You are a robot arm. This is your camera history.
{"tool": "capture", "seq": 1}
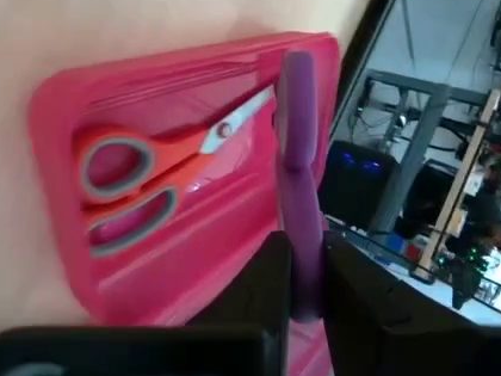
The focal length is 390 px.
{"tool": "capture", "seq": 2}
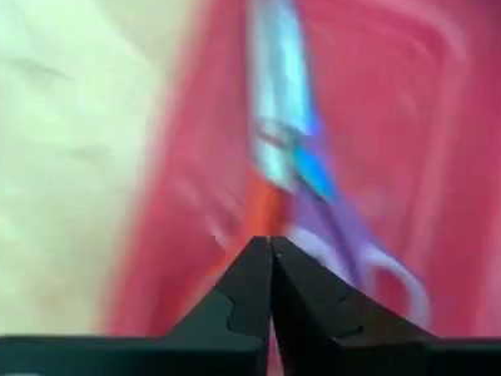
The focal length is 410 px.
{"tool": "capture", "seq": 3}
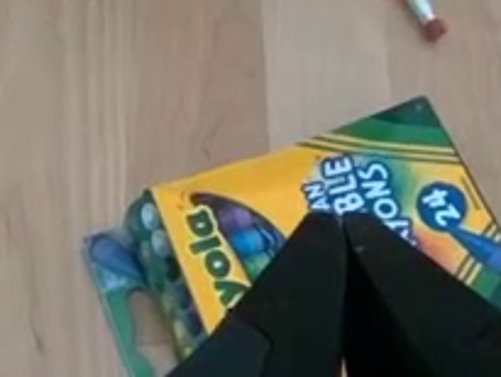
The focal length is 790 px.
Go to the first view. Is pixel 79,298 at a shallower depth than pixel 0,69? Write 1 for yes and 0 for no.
0
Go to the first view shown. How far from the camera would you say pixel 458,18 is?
3789mm
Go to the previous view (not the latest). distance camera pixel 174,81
187mm
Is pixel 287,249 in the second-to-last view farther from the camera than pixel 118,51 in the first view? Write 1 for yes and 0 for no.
0
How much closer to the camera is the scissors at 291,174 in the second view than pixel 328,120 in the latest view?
99mm
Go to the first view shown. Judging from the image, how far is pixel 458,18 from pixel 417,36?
1173mm
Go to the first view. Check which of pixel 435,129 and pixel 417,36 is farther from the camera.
pixel 417,36
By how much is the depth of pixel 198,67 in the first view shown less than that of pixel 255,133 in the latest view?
51mm
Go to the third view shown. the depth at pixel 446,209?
245mm
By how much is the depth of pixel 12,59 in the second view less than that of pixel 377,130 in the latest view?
79mm
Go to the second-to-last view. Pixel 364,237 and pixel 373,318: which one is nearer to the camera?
pixel 373,318
